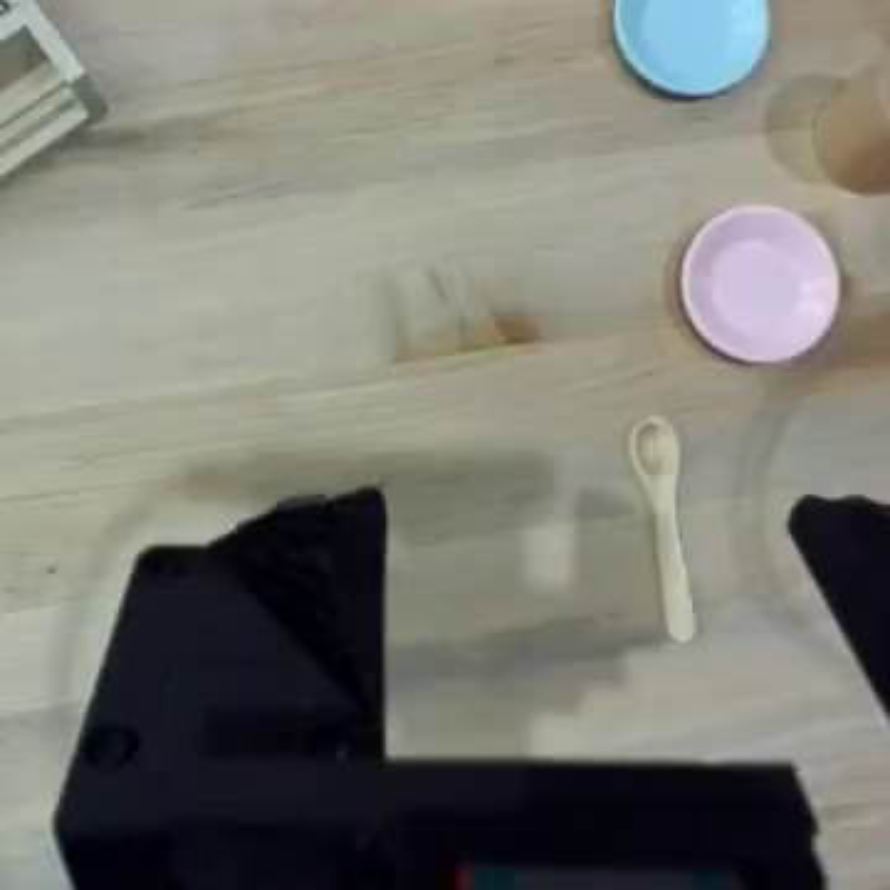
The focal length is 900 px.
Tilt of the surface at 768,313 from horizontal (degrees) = 4°
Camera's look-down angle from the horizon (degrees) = 82°
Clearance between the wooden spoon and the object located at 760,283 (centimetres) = 4.3 centimetres
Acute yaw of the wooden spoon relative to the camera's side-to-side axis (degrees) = 86°
